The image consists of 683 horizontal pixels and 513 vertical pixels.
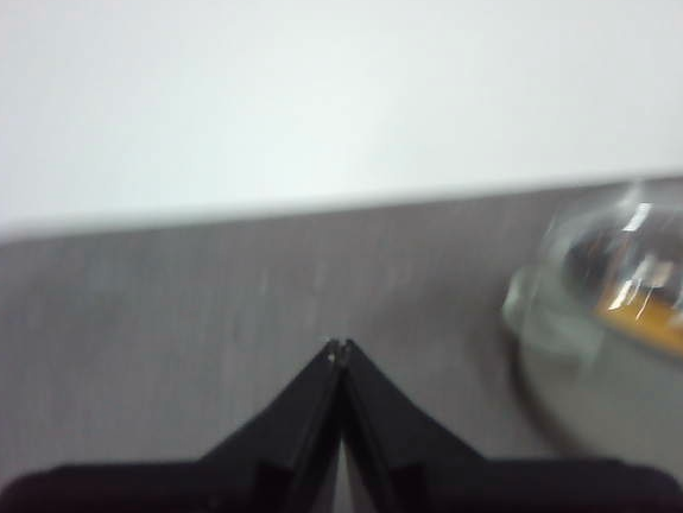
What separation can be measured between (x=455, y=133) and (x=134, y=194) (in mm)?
442

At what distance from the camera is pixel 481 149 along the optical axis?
76.2 centimetres

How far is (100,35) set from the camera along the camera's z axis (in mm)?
609

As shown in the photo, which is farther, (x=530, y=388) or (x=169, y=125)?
(x=169, y=125)

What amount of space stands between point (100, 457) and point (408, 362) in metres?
0.255

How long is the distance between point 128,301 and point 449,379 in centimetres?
33.8

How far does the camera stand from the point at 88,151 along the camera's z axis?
676 mm

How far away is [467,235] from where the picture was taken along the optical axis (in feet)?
2.224

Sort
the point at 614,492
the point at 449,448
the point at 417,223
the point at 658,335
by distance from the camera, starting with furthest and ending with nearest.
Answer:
the point at 417,223
the point at 658,335
the point at 449,448
the point at 614,492

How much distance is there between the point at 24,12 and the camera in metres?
0.586

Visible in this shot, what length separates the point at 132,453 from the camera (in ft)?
1.334

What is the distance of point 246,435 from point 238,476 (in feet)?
0.104

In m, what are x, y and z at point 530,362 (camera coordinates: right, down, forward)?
(0.139, 0.078, 0.399)

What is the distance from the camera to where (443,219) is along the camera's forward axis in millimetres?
726

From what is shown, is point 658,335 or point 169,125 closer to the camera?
point 658,335

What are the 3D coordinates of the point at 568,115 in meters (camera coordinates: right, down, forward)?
(0.317, -0.197, 0.755)

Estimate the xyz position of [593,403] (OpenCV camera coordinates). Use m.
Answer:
(0.158, 0.092, 0.341)

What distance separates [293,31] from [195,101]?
0.487 ft

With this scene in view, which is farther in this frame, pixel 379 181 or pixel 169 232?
pixel 379 181

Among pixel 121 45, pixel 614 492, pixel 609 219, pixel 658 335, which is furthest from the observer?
pixel 121 45

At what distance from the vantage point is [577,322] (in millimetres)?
330

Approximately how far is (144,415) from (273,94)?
42.0 cm

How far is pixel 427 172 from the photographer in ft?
2.523
